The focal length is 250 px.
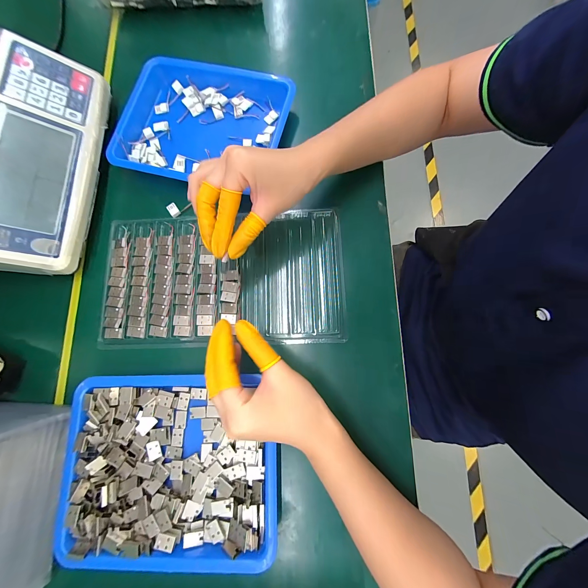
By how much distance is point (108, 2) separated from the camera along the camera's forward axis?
1.205 ft

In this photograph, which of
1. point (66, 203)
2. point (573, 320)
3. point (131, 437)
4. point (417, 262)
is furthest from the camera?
point (417, 262)

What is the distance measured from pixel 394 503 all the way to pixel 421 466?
41.37 inches

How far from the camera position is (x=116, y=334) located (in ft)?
0.963

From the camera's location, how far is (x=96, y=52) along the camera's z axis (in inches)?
20.62

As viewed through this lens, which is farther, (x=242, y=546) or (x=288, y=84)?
(x=288, y=84)

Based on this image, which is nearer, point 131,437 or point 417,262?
point 131,437

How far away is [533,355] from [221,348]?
0.262 metres

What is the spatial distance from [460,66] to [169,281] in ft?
1.315

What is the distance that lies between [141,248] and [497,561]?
137.4 cm

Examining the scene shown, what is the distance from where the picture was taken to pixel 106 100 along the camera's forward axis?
0.337m

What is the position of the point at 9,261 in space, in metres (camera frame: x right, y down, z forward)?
(-0.298, -0.034, 0.263)

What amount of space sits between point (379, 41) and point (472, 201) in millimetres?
1018

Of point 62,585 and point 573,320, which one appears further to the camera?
point 62,585

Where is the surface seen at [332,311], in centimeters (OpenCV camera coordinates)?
(4.6, 2.1, 29.6)

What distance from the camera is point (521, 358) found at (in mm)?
224

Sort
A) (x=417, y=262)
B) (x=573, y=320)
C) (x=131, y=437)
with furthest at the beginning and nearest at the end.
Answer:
1. (x=417, y=262)
2. (x=131, y=437)
3. (x=573, y=320)

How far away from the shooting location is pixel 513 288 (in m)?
0.225

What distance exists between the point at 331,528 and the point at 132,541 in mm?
192

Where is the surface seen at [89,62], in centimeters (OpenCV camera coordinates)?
(-43.5, -49.3, 53.6)

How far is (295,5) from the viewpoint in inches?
15.11

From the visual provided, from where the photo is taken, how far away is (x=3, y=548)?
316 mm

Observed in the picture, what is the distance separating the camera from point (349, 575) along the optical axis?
0.251 m
